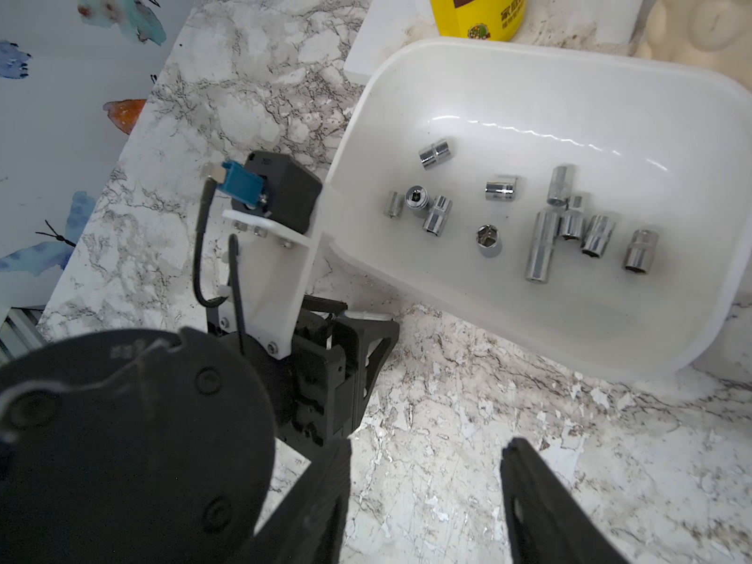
Prompt: How far must I push the gripper forward so the fingertips line up with the small chrome steel socket near 639,253 in centimeters?
Response: 12.9 cm

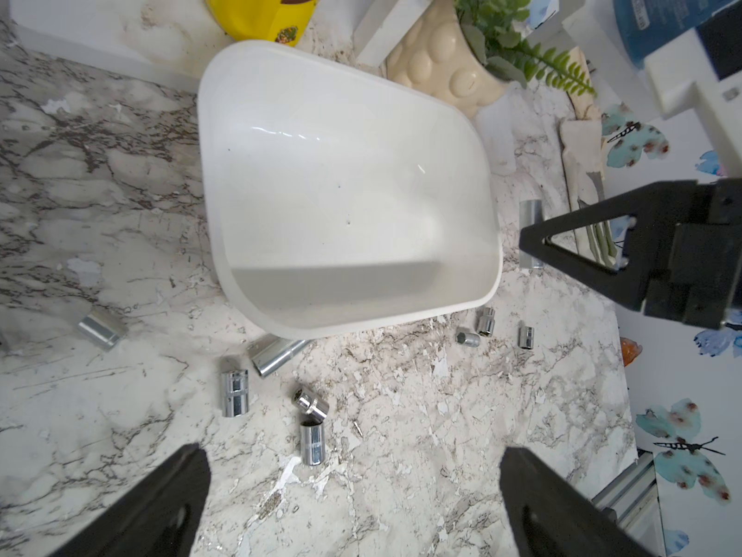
Prompt: How far must I push the gripper forward so the fingertips line up with the cream plant pot near 433,62 in centimeters?
Response: 24.5 cm

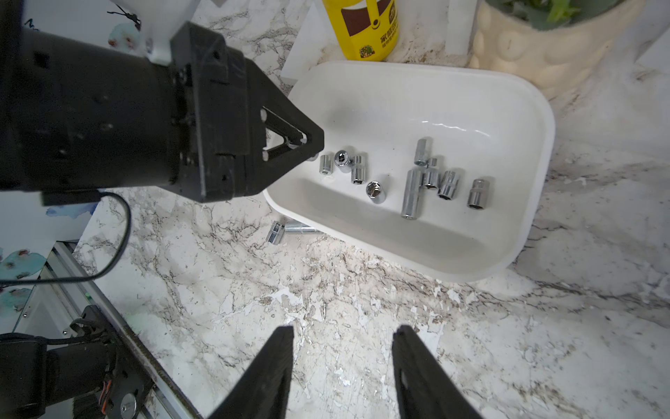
Prompt: How far must I push the gripper forward so the fingertips line up with the small chrome steel socket near 478,198 in centimeters?
Response: 14.0 cm

